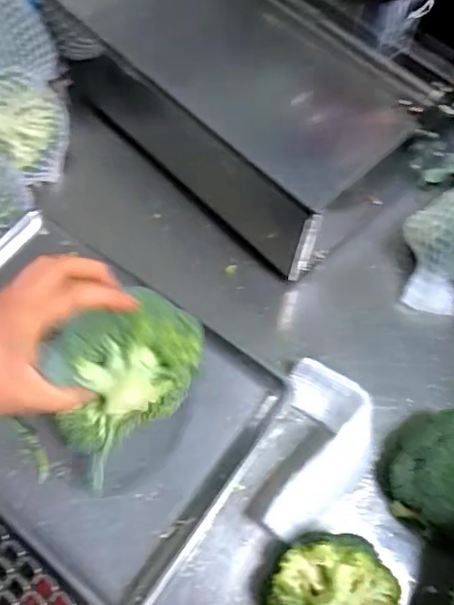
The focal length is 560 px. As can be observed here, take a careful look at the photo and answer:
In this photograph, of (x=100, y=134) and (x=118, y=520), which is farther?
(x=100, y=134)

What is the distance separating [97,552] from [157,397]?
0.140m

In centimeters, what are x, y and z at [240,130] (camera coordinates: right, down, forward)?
(1.4, -23.7, 74.8)

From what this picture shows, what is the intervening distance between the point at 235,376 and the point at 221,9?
1.377 ft

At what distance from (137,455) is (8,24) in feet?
1.808

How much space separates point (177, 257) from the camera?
70.6cm

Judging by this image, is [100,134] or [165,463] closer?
[165,463]

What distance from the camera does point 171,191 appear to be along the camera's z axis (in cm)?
72.6

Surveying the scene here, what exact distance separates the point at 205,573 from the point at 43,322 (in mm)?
330

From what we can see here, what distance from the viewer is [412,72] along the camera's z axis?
24.48 inches

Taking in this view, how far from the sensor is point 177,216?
71.7cm

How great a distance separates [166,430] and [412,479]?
23.8cm

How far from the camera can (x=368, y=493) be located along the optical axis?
59.6 centimetres

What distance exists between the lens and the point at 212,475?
1.610 feet

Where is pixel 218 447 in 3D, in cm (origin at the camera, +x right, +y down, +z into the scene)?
(-1.1, 12.5, 50.1)

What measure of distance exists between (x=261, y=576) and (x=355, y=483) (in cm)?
12.9

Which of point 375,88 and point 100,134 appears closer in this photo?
point 375,88

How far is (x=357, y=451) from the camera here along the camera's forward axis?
578 millimetres

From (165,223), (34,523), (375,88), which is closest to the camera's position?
(34,523)

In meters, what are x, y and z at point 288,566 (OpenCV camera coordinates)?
(0.051, 0.235, 0.522)

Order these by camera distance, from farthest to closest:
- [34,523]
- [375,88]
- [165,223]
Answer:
[165,223], [375,88], [34,523]

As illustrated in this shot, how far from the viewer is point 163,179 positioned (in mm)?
732

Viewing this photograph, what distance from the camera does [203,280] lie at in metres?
0.698
